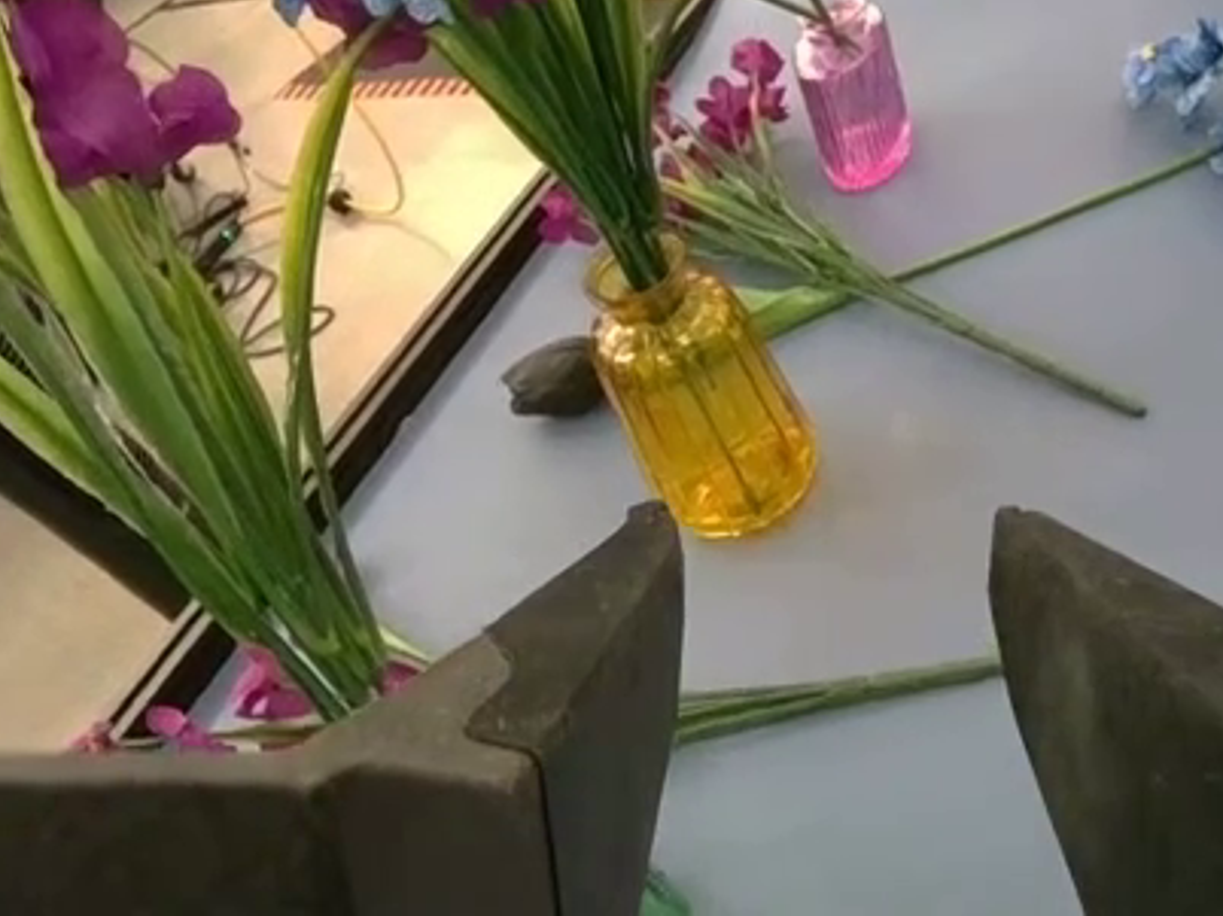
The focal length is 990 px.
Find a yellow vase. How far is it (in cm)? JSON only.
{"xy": [698, 400], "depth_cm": 33.3}
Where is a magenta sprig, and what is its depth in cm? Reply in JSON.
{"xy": [728, 111], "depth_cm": 53.2}
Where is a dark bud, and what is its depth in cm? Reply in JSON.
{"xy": [555, 375], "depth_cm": 43.7}
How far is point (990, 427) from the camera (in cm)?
36.7
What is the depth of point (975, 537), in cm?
33.7
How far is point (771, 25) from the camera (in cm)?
64.6
